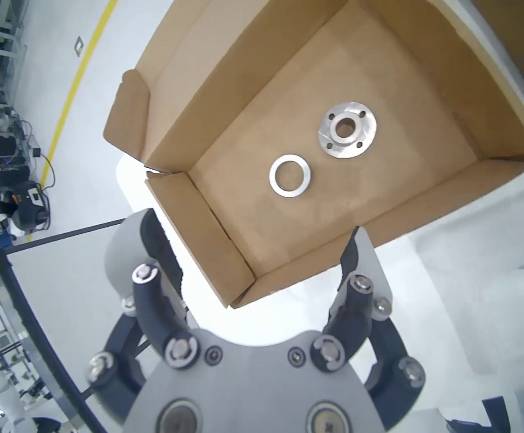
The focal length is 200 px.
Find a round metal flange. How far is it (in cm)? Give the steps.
Pixel: (359, 121)
Edges: (318, 130), (376, 130)
Apparent size = 376 - 318 = 58 px
Real size ~ 5.6 cm
Distance = focal length * real size / apparent size = 200 * 5.6 / 58 = 19.3 cm
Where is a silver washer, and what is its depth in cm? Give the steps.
Pixel: (286, 158)
Edges: (290, 154), (290, 197)
Apparent size = 197 - 154 = 43 px
Real size ~ 5.0 cm
Distance = focal length * real size / apparent size = 200 * 5.0 / 43 = 23.3 cm
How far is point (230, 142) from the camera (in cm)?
27.2
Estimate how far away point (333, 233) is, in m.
0.237
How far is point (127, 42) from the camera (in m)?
1.234
